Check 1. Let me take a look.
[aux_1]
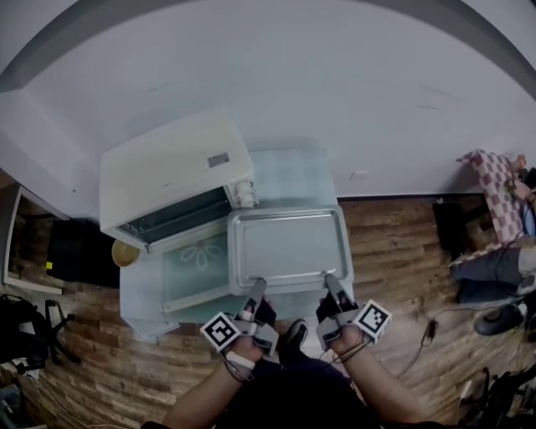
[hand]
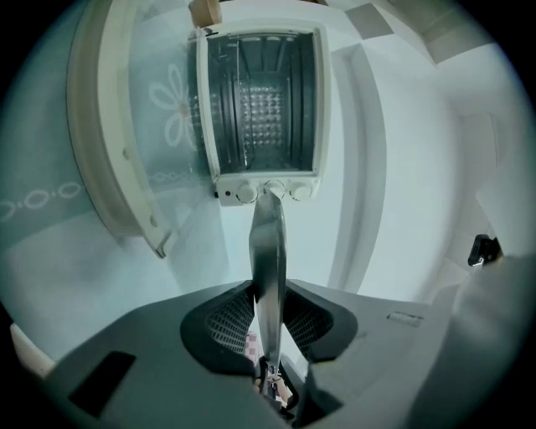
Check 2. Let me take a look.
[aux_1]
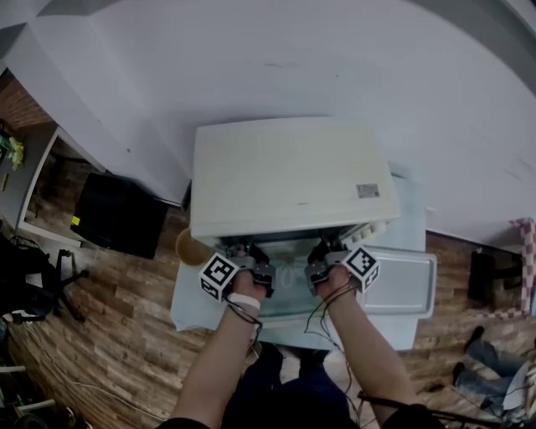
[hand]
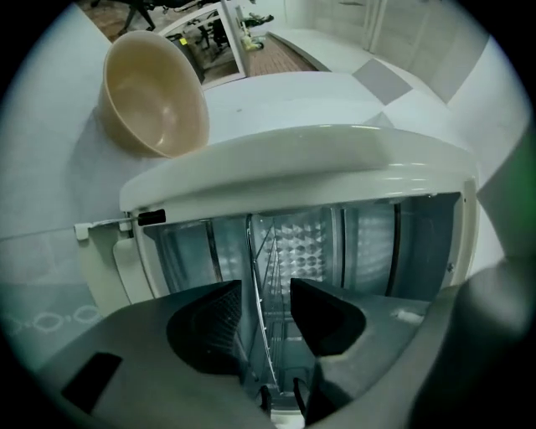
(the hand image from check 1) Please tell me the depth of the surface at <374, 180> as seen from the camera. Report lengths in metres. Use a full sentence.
Relative to the camera, the surface at <374, 180> sits at a depth of 0.543 m.
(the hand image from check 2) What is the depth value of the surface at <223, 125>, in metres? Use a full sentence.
The surface at <223, 125> sits 0.489 m from the camera.
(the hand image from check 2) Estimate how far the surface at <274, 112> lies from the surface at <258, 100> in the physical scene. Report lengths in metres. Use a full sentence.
Going straight from the surface at <258, 100> to the surface at <274, 112> covers 0.092 m.
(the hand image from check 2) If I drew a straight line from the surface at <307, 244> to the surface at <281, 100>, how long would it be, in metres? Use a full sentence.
The estimated distance from the surface at <281, 100> to the surface at <307, 244> is 0.594 m.
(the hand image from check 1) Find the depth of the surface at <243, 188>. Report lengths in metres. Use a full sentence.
Measured from the camera, the surface at <243, 188> is 0.261 m away.
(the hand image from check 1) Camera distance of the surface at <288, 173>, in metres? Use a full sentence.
The surface at <288, 173> sits 0.262 m from the camera.
